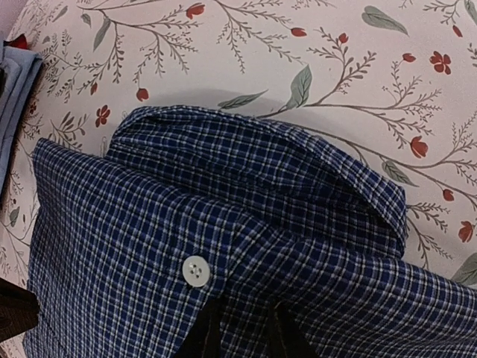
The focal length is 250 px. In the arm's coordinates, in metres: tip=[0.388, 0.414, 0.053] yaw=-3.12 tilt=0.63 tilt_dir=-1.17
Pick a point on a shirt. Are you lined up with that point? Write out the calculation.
Shirt: pixel (333, 266)
Where the gripper would land if it went straight down: (243, 307)
Gap right in the picture ≈ 0.035 m
Gap up in the picture ≈ 0.017 m
Picture right, in the arm's axes = (cos(yaw), sin(yaw)) = (cos(-3.12), sin(-3.12)) = (-1.000, -0.022)
Picture up, in the arm's axes = (-sin(yaw), cos(yaw)) = (0.022, -1.000)
Move = gap right × picture right + gap up × picture up = 0.035 × (-1.000, -0.022) + 0.017 × (0.022, -1.000) = (-0.035, -0.018) m
New position = tip + move = (0.388, 0.414) + (-0.035, -0.018) = (0.353, 0.396) m
Distance to move = √((-0.035)² + (-0.018)²) = 0.039 m
Lined up (within 0.02 m)? 0.039 ≥ 0.02, so no
